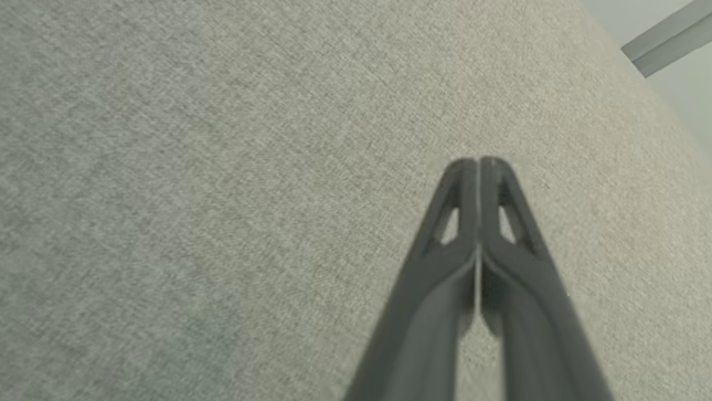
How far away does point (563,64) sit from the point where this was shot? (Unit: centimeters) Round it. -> 30
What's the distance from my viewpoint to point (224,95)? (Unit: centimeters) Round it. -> 16
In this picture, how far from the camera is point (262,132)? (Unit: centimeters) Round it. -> 17
